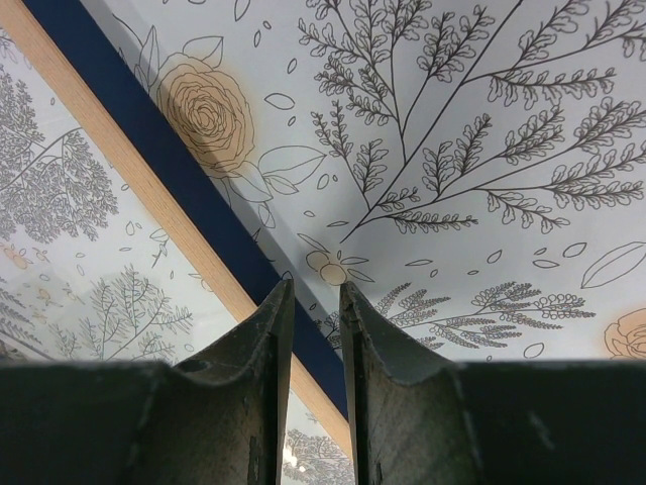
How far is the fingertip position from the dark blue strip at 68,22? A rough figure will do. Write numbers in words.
Twelve centimetres.
